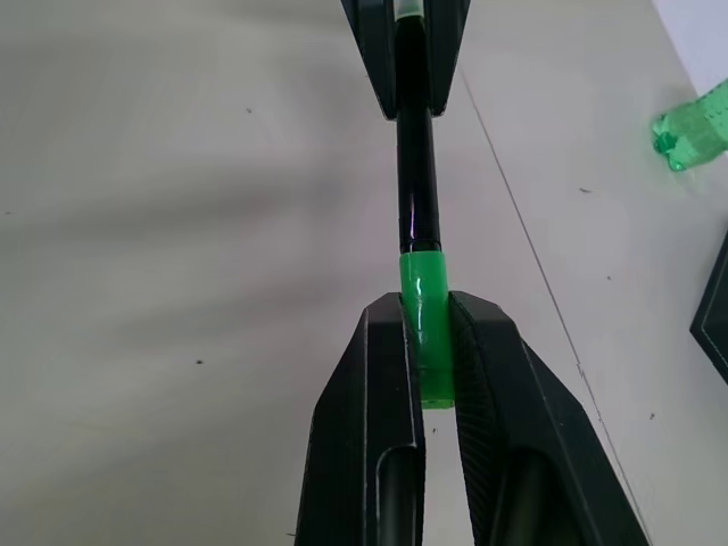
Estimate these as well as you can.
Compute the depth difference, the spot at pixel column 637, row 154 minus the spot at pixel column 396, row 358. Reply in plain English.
It's 13.7 in farther away.

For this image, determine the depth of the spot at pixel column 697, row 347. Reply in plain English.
Somewhere near 14.6 in.

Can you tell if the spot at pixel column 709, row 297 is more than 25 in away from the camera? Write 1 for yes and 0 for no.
0

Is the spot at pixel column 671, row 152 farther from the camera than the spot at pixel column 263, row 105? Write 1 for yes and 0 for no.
1

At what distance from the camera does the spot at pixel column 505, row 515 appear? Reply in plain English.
2.5 in, roughly.

